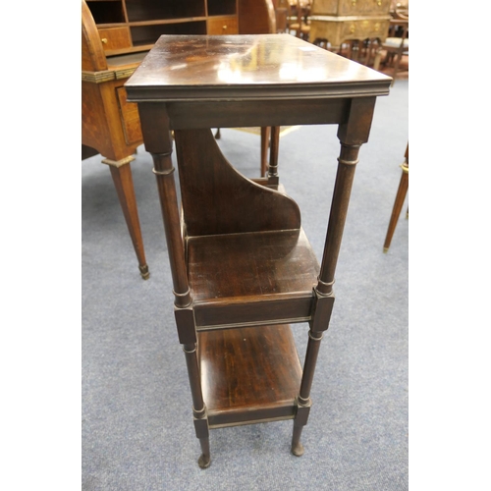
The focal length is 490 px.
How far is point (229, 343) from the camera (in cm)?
140.3
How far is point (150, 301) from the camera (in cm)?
175.1
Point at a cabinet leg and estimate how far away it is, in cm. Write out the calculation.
Location: (129, 207)
Opposite edges: (118, 161), (146, 279)
Apparent size = sqrt((146 - 118)^2 + (279 - 161)^2) = 121 px
Real size ≈ 41.4 cm
Distance from the camera = focal length * real size / apparent size = 490 * 41.4 / 121 = 167.7 cm
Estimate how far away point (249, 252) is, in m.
1.147
